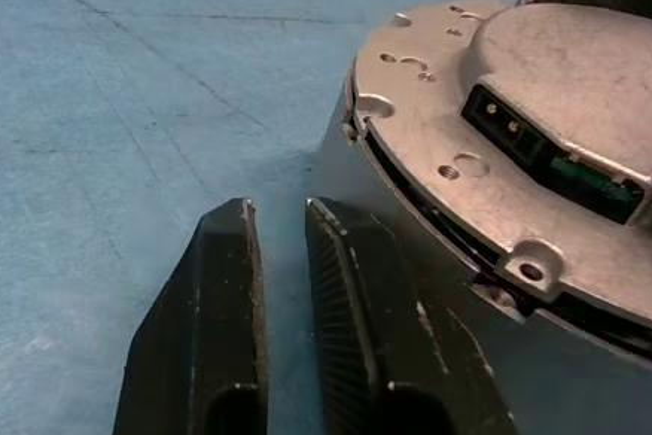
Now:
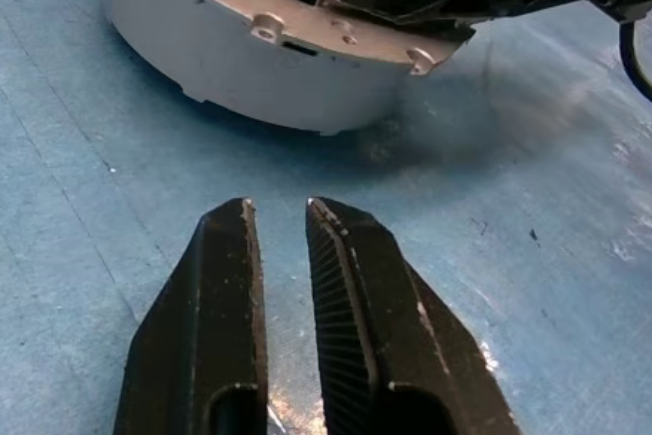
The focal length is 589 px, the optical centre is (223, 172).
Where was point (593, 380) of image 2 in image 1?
out of view
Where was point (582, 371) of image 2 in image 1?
out of view
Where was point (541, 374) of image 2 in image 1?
out of view
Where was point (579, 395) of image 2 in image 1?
out of view
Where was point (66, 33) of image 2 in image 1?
[237, 150]
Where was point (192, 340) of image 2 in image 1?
on the gripper
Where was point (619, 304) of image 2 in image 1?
out of view
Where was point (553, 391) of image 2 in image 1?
out of view
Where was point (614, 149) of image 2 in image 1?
out of view
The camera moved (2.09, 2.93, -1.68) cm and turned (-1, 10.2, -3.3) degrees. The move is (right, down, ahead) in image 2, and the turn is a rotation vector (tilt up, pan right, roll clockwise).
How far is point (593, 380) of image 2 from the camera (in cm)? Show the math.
Match in image 1: out of view, so can't triangulate
Depth ≈ 13.3 cm
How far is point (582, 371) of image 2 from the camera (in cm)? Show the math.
Match in image 1: out of view, so can't triangulate
Depth ≈ 13.4 cm
